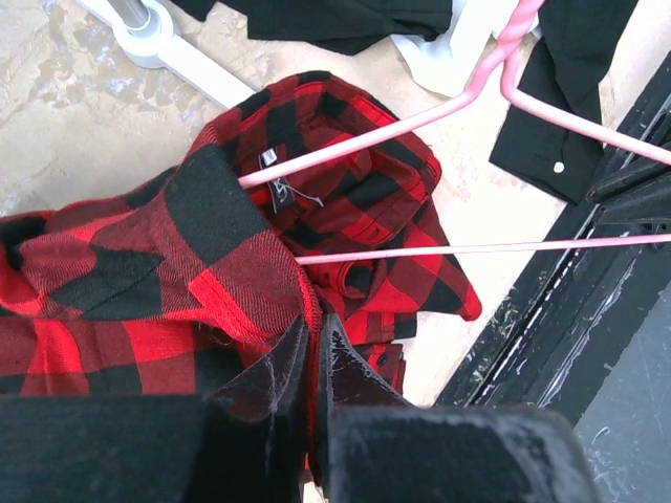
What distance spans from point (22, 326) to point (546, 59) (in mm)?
543

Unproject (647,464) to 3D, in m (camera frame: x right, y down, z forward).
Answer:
(0.354, 0.242, 0.466)

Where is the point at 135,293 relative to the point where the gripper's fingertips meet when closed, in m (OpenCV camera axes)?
(-0.079, -0.008, 0.024)

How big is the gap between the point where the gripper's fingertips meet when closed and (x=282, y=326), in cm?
1.4

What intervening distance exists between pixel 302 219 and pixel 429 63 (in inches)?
10.06

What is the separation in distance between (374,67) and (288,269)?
36.2cm

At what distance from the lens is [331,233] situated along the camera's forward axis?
304 millimetres

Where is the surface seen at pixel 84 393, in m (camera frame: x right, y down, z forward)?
(-0.156, 0.084, 0.245)

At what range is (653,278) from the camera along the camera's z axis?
0.467 meters

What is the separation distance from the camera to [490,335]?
46.5 centimetres

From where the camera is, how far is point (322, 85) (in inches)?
10.29

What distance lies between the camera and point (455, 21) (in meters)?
0.416

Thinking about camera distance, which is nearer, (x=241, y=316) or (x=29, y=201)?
(x=241, y=316)

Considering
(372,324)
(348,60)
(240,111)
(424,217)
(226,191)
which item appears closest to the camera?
(226,191)

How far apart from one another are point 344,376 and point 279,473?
0.087 feet

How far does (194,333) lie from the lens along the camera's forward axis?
249 mm

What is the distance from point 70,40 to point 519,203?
1.637 ft

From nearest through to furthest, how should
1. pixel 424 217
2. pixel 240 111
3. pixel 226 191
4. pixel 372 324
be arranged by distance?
pixel 226 191 < pixel 240 111 < pixel 372 324 < pixel 424 217

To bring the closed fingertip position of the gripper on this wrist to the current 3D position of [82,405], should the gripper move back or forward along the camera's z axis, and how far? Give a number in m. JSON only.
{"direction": "back", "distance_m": 0.115}

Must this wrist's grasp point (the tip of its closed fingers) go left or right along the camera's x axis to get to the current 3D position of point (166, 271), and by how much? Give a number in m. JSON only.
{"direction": "left", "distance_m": 0.063}

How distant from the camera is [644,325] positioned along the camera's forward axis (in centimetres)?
46.7

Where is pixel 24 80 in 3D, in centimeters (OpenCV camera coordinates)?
(-31.2, -17.3, 39.8)

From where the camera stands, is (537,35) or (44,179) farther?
(537,35)

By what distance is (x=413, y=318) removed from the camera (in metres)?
0.413

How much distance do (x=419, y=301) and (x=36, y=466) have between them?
0.340 m

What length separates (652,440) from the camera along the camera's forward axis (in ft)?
1.532
